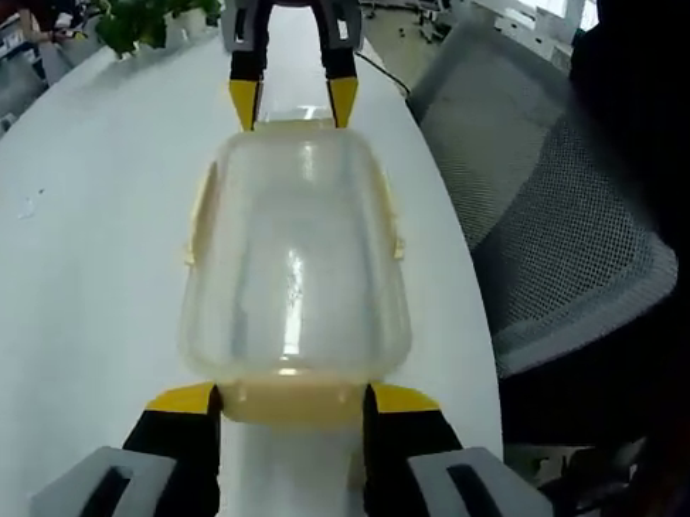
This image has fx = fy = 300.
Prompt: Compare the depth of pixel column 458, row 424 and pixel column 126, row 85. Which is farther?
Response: Pixel column 126, row 85 is the farther one.

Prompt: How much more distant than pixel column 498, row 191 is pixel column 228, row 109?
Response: Around 0.092 m deeper.

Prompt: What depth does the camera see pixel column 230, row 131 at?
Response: 0.355 m or so.

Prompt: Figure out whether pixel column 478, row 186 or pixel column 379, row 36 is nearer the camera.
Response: Pixel column 478, row 186 is nearer the lens.

